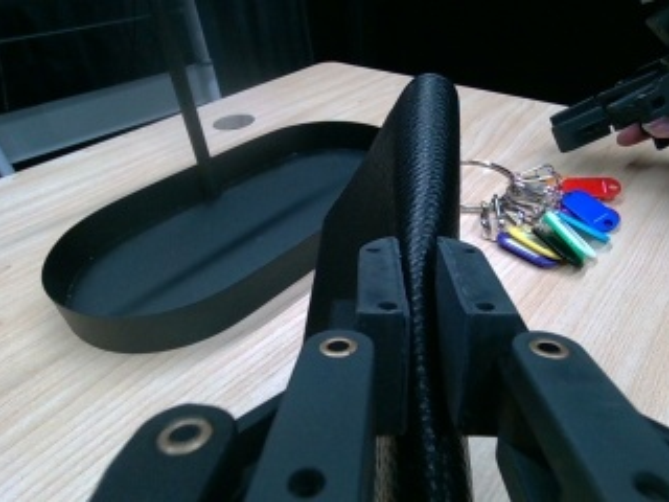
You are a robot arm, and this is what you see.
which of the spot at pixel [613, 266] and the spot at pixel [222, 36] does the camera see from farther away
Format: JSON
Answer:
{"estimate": "spot at pixel [222, 36]"}
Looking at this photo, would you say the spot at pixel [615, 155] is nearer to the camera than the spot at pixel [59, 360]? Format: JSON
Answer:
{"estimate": false}
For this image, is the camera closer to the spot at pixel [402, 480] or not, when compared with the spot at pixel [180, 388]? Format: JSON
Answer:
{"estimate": true}
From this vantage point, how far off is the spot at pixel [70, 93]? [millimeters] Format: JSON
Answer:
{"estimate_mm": 1609}
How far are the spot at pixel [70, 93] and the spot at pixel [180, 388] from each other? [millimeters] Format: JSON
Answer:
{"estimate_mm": 1692}
